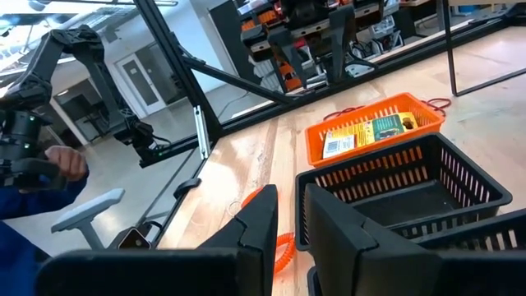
Q: In the approach direction, what's the distance between the fingertips and the slotted orange tray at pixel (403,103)?
A: 27.7 cm
Q: quick check: the slotted orange tray left or right of the tool tip
A: right
